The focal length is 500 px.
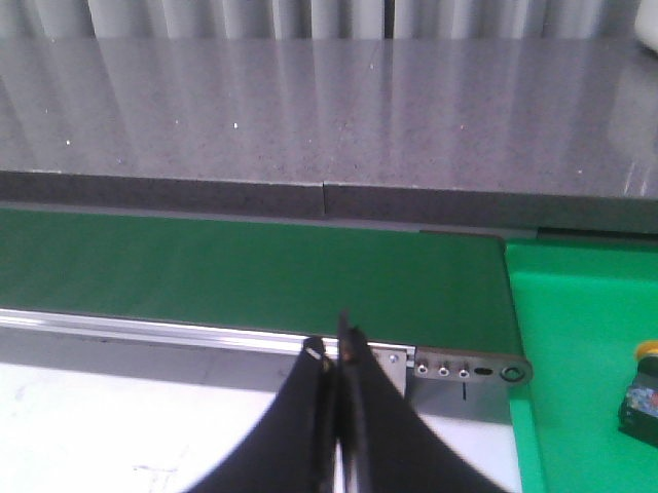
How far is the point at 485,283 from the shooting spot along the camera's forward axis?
16.62 inches

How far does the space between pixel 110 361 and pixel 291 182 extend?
9.71 inches

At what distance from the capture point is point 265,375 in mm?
443

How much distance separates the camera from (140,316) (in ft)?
1.336

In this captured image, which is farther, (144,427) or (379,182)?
(379,182)

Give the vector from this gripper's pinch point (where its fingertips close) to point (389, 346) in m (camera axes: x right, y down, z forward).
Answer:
(0.044, 0.050, 0.256)

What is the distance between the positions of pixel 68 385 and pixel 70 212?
0.243 metres

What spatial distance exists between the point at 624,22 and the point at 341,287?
94.9 centimetres

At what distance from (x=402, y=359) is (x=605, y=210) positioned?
0.269 m

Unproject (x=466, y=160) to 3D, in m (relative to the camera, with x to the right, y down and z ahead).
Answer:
(0.157, -0.082, 0.566)

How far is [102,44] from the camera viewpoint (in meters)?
1.112

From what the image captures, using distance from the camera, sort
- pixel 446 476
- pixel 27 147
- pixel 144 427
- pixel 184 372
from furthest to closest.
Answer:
pixel 27 147
pixel 184 372
pixel 144 427
pixel 446 476

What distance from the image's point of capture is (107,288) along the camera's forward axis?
0.440 meters

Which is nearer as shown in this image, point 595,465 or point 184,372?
point 595,465

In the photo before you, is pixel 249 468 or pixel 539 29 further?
pixel 539 29

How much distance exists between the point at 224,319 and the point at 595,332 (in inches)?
13.15

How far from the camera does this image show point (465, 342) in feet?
1.214

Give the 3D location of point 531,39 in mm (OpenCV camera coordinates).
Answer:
(408, -388, 1014)

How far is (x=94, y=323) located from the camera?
410 millimetres

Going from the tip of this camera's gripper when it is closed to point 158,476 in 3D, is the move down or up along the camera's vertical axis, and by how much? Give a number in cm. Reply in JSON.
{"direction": "down", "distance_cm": 14.3}

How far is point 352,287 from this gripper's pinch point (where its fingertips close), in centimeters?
31.1

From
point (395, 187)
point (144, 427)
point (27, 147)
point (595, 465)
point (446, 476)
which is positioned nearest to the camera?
point (446, 476)

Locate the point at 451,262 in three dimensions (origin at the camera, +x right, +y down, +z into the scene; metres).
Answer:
(0.111, 0.025, 0.447)

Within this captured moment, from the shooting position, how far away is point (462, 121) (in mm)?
667

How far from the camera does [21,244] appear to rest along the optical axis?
0.506 m

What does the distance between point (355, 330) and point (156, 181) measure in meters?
0.498

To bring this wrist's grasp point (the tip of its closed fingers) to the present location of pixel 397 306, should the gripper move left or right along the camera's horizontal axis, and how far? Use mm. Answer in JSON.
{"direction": "right", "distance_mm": 54}
